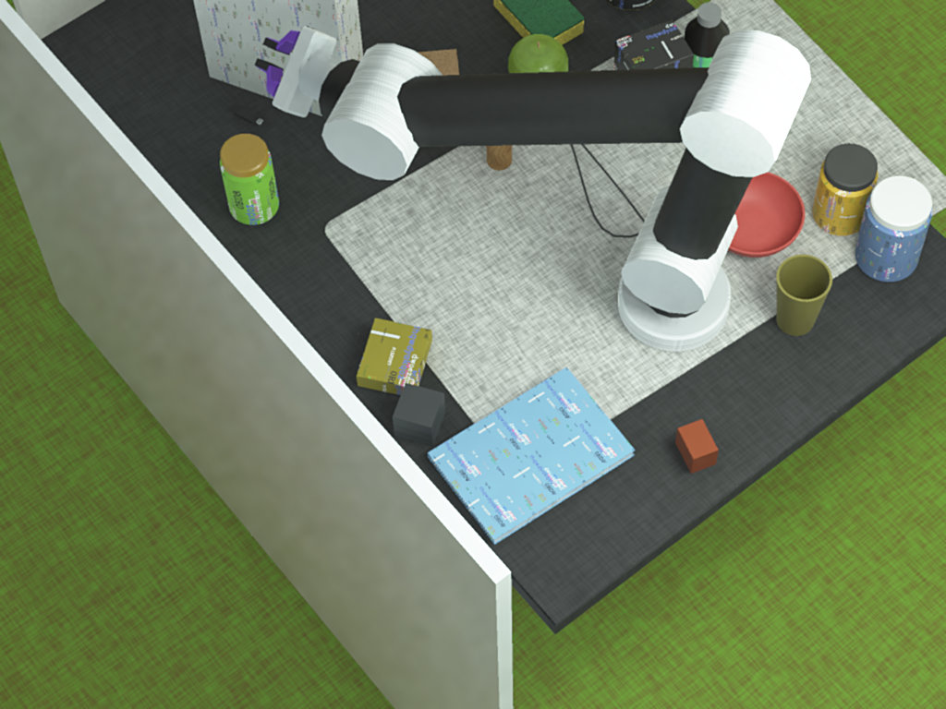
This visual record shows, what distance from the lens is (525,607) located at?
3138mm

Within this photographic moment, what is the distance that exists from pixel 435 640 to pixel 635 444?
0.337 metres

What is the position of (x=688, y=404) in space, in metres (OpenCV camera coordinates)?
(0.262, 0.061, 2.602)

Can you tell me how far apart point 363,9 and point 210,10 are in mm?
265

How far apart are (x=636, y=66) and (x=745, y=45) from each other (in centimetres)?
46.9

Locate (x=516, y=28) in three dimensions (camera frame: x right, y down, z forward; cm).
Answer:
(5.9, -43.9, 288.2)

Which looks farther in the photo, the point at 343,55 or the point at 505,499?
the point at 343,55

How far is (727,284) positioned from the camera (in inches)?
104.01

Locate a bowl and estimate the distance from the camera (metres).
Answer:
[768, 217], 2.726 metres

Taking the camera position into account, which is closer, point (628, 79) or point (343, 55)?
point (628, 79)

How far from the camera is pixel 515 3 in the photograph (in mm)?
2872

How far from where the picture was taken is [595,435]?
2566 mm

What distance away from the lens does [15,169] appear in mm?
3063

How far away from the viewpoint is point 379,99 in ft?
7.812

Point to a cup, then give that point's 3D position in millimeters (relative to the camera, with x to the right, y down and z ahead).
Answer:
(801,293), at (405, -76, 2642)

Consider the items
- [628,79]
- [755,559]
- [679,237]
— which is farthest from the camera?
[755,559]

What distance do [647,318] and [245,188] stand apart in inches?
20.63

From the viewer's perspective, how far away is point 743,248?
106.36 inches

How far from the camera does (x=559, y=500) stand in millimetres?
2537
